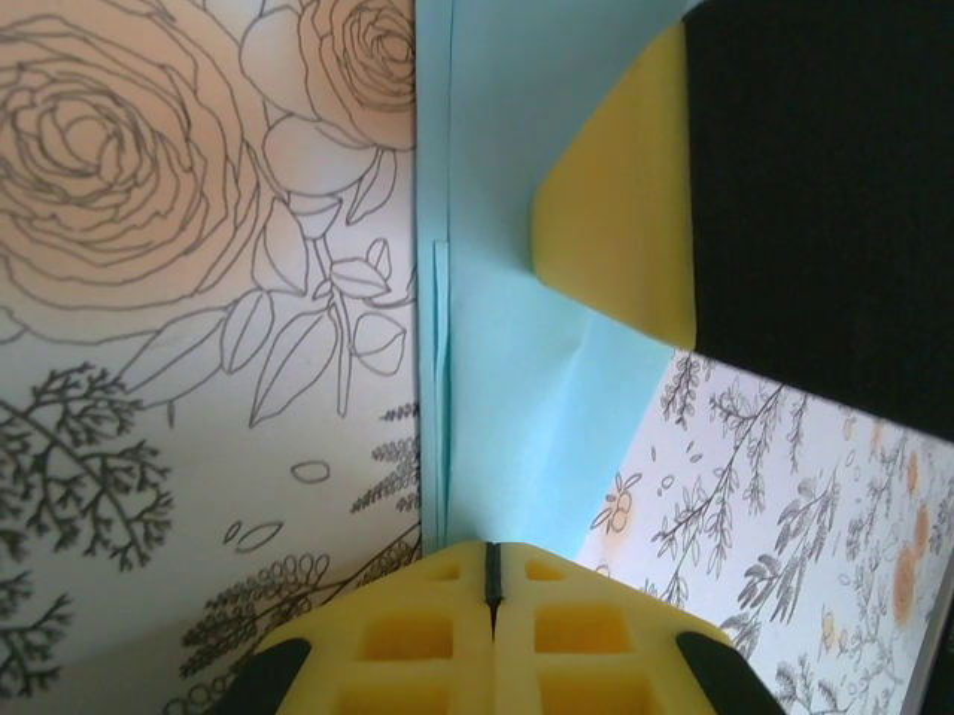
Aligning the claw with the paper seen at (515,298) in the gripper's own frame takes 4 millimeters to the right and 37 millimeters up.
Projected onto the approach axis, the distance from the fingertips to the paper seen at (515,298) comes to 25 millimeters.
